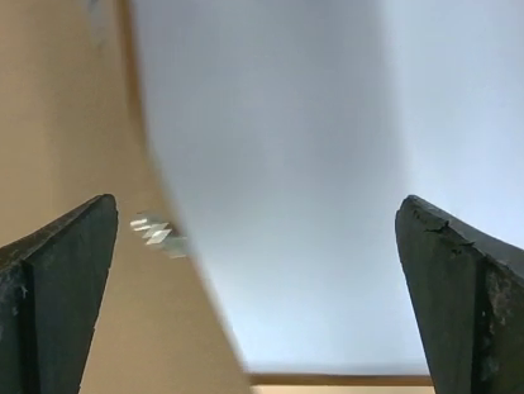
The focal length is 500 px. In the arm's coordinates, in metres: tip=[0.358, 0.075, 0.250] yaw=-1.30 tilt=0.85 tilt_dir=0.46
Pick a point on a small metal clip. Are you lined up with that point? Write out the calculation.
Small metal clip: pixel (160, 236)
Where the gripper would land if it went straight down: (321, 156)
Gap right in the picture ≈ -0.040 m
Gap up in the picture ≈ -0.015 m
Picture right, in the arm's axes = (cos(yaw), sin(yaw)) = (cos(-1.30), sin(-1.30)) = (0.267, -0.964)
Picture up, in the arm's axes = (-sin(yaw), cos(yaw)) = (0.964, 0.267)
Move = gap right * picture right + gap up * picture up = -0.040 * (0.267, -0.964) + (-0.015) * (0.964, 0.267) = (-0.025, 0.035) m
New position = tip + move = (0.358, 0.075) + (-0.025, 0.035) = (0.333, 0.110) m
Distance to move = sqrt((-0.025)^2 + 0.035^2) = 0.043 m
Lined up (within 0.02 m)? 0.043 >= 0.02, so no
